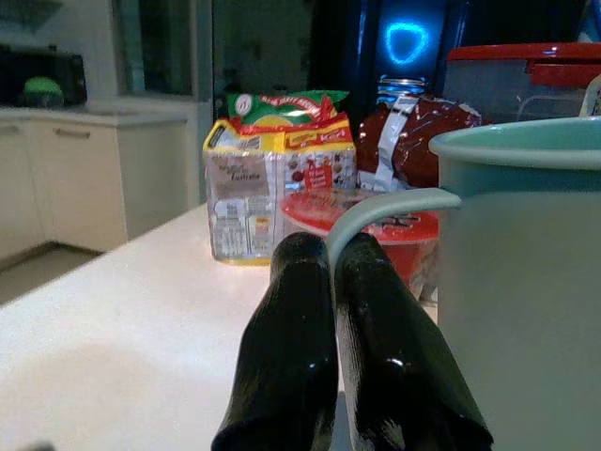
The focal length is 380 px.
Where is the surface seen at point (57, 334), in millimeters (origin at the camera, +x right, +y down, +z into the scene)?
(-167, 77, 262)

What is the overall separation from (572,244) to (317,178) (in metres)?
0.278

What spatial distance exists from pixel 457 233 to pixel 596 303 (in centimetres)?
3.4

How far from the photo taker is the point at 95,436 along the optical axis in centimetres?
18.9

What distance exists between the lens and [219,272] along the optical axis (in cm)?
36.5

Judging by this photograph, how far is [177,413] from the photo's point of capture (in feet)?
0.673

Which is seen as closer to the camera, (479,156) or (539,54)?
(479,156)

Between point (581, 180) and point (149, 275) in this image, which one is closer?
point (581, 180)

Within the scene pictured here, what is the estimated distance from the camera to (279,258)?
8.7 centimetres

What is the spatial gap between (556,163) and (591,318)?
37 mm

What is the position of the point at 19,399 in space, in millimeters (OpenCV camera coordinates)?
(-152, 96, 207)

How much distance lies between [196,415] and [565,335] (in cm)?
18.3

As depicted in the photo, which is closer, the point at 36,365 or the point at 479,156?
the point at 479,156

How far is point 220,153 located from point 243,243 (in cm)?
9.0

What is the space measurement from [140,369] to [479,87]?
1.210 ft

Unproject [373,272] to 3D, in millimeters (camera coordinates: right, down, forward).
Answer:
(15, 10, 79)

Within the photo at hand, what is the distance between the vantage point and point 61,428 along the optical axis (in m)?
0.192

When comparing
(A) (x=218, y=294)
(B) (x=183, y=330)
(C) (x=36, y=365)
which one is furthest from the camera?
(A) (x=218, y=294)

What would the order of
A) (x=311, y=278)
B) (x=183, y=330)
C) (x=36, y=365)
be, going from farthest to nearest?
1. (x=183, y=330)
2. (x=36, y=365)
3. (x=311, y=278)

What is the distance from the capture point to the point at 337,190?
0.355 metres

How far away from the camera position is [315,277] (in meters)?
0.073

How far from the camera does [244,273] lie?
365mm

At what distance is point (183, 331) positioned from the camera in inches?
10.80
